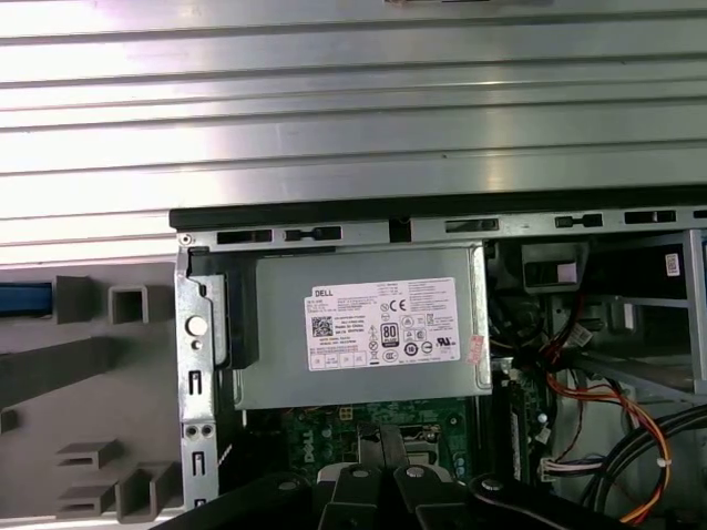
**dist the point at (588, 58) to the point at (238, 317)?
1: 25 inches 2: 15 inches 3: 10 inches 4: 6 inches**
2

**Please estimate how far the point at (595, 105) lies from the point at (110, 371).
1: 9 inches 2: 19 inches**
2

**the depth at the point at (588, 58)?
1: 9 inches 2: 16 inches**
2

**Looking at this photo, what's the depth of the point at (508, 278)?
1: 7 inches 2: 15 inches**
2

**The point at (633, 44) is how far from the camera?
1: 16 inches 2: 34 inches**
1

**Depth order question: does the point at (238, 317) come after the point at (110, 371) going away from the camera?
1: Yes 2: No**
2

